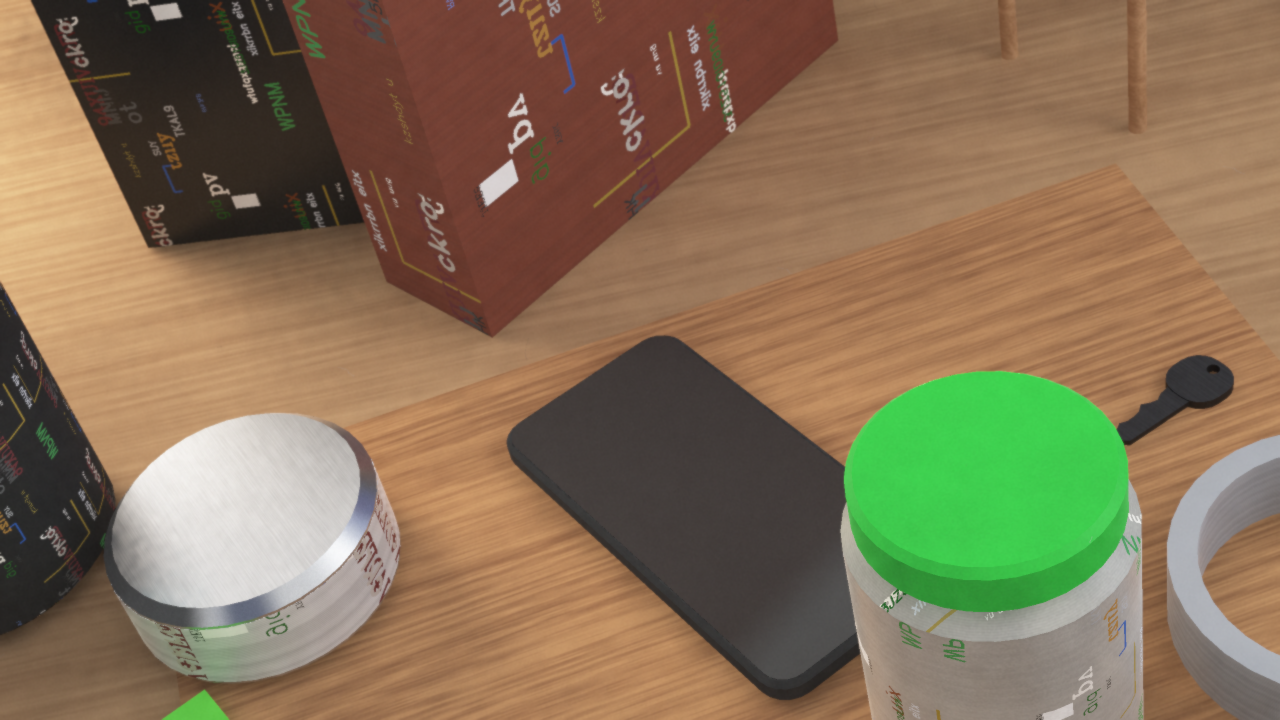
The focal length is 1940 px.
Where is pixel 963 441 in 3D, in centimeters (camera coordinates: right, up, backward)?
(7.4, -1.9, -44.4)

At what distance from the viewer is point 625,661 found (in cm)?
55.7

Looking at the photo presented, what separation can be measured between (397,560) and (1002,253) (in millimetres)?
226

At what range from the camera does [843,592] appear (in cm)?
55.0

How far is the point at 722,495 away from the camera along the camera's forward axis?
0.585 metres

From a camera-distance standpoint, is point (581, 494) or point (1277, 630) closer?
point (1277, 630)

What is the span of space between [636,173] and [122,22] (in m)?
0.185

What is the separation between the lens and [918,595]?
429 mm

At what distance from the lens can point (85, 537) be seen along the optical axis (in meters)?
0.612

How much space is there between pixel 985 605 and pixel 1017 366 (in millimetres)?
201

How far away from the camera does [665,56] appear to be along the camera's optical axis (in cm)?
68.0

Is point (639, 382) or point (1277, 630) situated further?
point (639, 382)

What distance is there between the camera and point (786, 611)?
0.549 meters

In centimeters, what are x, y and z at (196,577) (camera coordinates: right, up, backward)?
(-12.9, -6.3, -56.4)

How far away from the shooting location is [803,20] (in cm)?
73.2

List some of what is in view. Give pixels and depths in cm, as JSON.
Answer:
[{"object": "key", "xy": [1181, 395], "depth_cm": 58.7}, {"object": "jar", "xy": [994, 555], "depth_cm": 41.9}]

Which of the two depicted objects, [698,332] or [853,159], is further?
[853,159]

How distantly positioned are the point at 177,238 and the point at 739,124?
217mm
